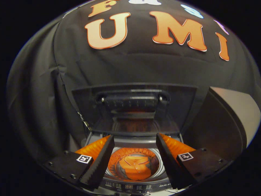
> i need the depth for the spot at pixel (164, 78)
53.4 cm.
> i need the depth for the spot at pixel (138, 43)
42.5 cm.
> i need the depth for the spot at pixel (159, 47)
41.6 cm.
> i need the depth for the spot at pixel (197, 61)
40.0 cm.
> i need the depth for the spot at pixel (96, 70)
58.4 cm.
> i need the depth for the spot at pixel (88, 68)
58.0 cm.
